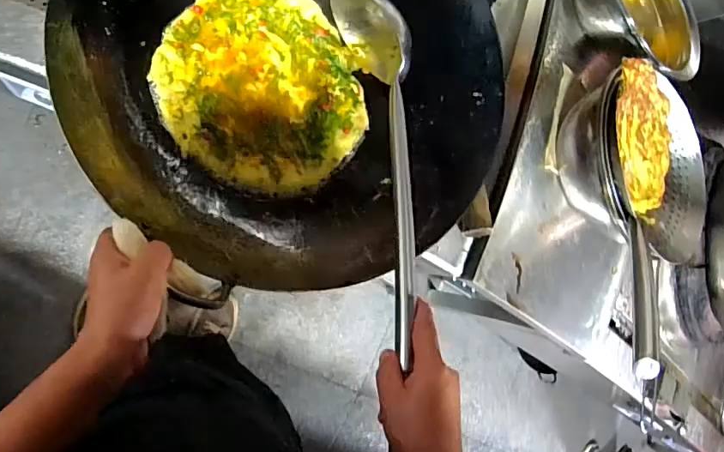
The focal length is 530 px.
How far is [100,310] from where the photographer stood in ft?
1.180

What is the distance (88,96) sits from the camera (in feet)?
1.418

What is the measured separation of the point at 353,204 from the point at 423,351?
0.224 metres

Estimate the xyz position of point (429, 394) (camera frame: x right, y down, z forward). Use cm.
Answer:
(5.8, 13.1, 40.9)

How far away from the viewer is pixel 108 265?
1.243 ft

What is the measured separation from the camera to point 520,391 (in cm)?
189.9

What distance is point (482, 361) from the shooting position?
175.5 centimetres

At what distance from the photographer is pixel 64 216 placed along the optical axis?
1.199m

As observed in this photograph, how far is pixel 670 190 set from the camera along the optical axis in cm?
80.0

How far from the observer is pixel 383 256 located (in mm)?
550

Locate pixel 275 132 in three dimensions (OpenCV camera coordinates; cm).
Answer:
(-9.7, -11.0, 60.9)

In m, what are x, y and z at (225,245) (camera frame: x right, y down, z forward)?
(-0.127, 0.018, 0.484)

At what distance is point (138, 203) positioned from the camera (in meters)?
0.432

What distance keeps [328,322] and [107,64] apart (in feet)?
3.790
